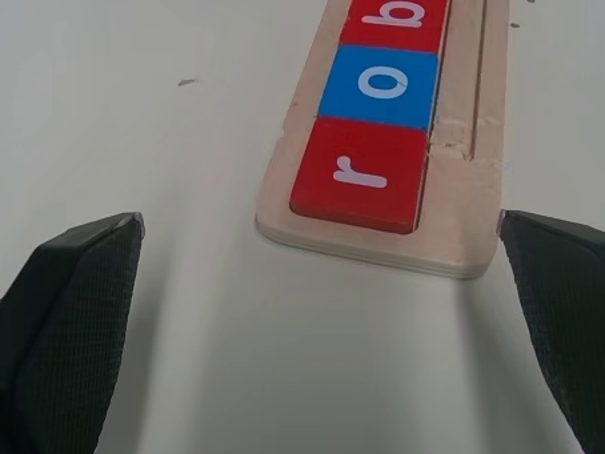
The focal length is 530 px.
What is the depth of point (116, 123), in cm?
16.6
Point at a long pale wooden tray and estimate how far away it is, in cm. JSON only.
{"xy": [453, 240], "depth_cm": 12.4}
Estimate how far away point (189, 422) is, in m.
0.11
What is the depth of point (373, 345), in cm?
11.6
